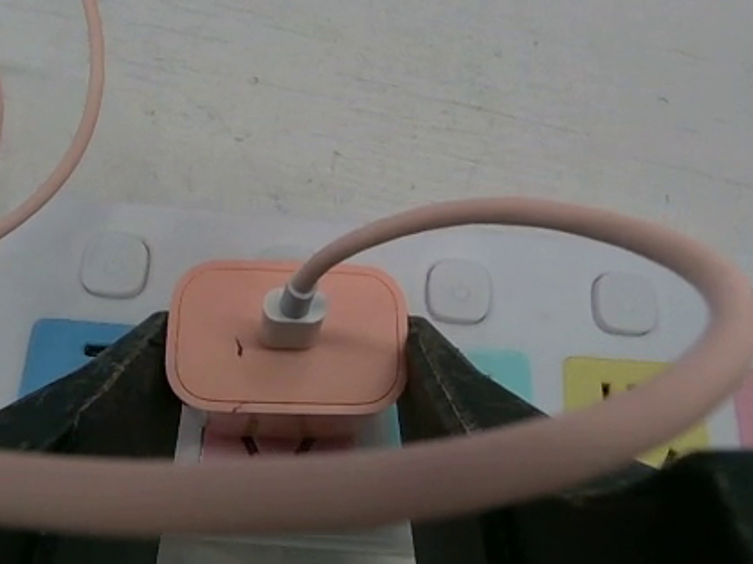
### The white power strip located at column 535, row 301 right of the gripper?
yes

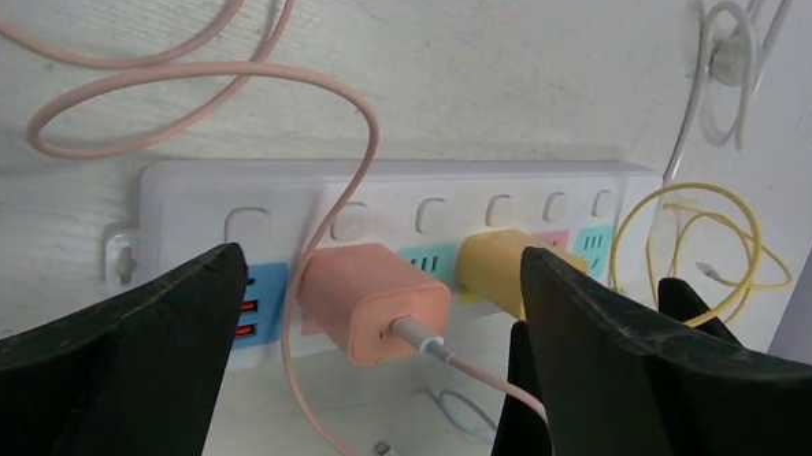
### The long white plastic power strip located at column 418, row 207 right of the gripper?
yes

